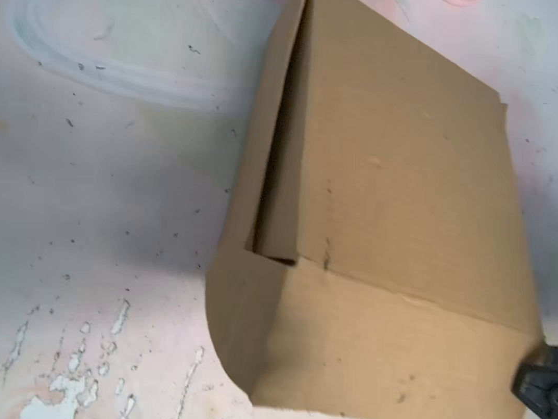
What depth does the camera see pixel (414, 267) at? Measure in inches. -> I'd estimate 5.9 in.
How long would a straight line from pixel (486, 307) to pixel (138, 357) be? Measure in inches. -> Estimated: 6.8 in.
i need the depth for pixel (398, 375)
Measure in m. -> The camera is 0.141 m from pixel (398, 375).
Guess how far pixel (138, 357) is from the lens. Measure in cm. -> Close to 17.1 cm.
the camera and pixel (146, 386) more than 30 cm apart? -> No.
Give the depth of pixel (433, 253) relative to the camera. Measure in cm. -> I'd say 16.1 cm.
